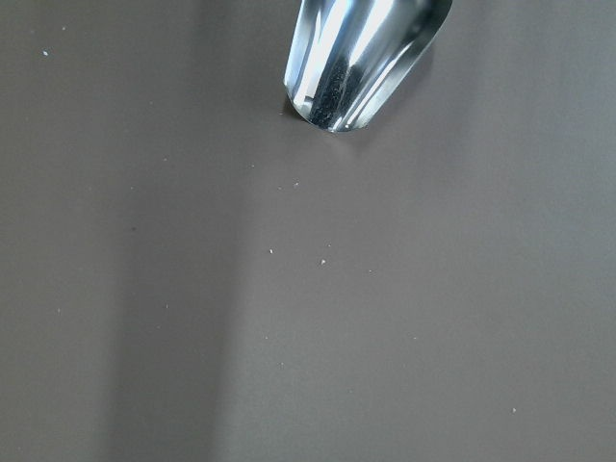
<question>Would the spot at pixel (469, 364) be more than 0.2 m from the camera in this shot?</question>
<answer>Yes</answer>
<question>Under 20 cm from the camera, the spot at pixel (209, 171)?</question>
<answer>No</answer>
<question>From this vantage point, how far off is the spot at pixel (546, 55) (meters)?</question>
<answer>0.336</answer>
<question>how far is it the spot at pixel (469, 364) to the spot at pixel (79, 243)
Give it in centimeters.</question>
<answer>31.5</answer>
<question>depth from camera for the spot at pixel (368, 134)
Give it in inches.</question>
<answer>13.3</answer>
